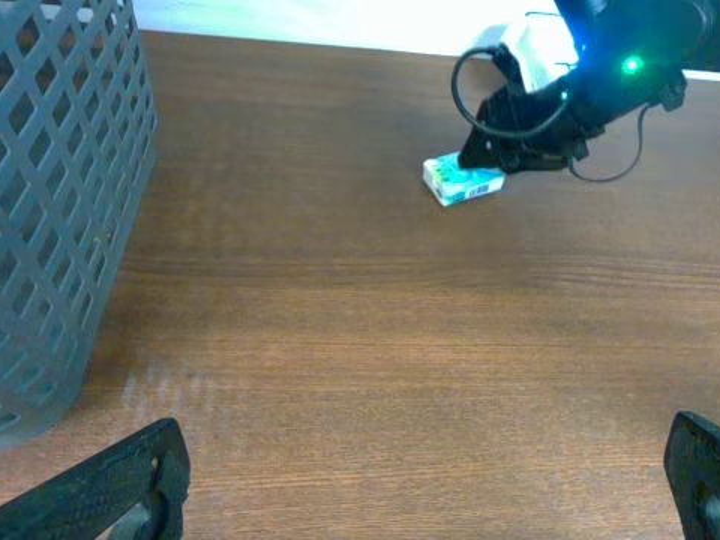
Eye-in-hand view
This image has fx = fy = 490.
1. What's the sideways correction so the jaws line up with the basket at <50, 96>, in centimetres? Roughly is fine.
left: 22
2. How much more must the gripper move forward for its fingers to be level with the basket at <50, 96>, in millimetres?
222
